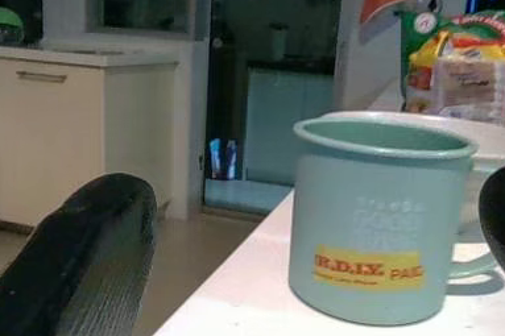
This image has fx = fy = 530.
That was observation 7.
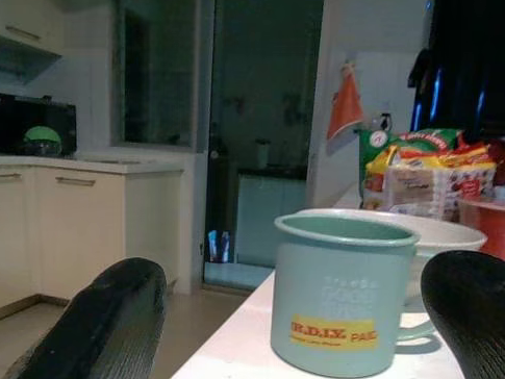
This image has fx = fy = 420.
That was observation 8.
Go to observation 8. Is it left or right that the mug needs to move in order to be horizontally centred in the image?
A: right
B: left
B
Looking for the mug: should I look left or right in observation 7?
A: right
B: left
A
